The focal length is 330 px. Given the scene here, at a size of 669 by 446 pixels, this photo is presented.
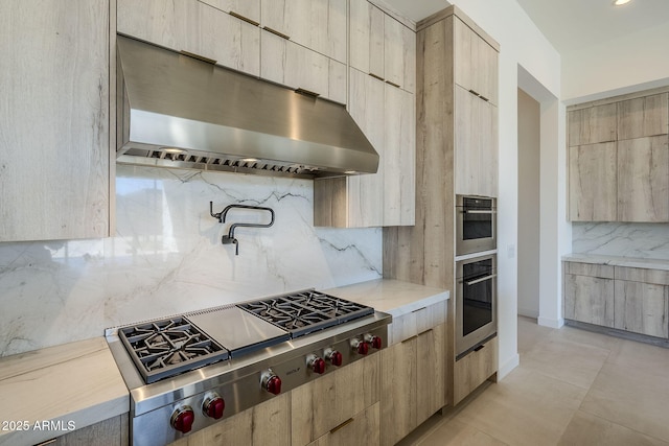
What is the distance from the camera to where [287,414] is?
1.35 m

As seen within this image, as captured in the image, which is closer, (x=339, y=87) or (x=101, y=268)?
(x=101, y=268)

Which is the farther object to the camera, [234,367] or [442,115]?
[442,115]

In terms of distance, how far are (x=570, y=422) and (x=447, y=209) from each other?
1.72 metres

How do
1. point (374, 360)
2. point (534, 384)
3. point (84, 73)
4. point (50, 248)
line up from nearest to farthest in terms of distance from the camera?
point (84, 73), point (50, 248), point (374, 360), point (534, 384)

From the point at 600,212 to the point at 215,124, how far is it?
476 centimetres

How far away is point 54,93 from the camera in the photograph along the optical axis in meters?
1.06

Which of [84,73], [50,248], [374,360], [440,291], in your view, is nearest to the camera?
[84,73]

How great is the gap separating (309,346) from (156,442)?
24.4 inches

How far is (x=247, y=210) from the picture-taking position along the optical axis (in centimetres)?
192

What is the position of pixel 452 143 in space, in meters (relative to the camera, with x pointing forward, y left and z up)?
(2.32, -0.83, 0.56)

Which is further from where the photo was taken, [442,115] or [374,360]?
[442,115]

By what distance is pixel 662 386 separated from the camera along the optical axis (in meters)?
2.76

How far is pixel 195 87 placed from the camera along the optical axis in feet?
4.25

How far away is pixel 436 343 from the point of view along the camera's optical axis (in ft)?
7.28

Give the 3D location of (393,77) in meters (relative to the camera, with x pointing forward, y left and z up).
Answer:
(2.30, -0.41, 1.02)

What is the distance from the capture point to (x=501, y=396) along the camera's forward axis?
103 inches

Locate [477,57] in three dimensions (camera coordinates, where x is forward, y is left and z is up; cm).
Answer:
(256, -111, 129)

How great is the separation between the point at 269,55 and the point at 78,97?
0.86 meters

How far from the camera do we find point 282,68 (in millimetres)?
1688

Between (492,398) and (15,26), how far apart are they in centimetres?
338

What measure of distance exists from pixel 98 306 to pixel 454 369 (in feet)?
7.14

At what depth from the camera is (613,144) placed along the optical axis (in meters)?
4.04
